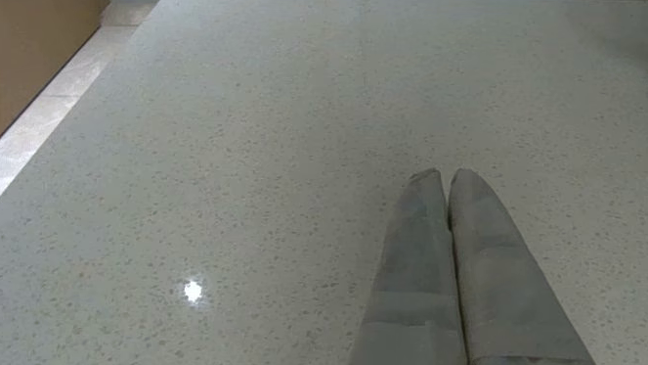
Taking depth into account, what's the distance between pixel column 213, row 48 and pixel column 606, row 85? -> approx. 403 mm
Quick one: depth of pixel column 606, row 85? -> approx. 590 mm
what is distance of pixel column 104, row 282 to the camera -> approx. 433 mm
What is the direct line distance between pixel column 409, row 15 and pixel column 237, row 159? -> approx. 323 mm
the camera and pixel column 409, row 15 less than 400 mm apart? -> no
Depth check: which is nearer the camera, pixel column 487, row 10 or pixel column 237, row 159? -> pixel column 237, row 159
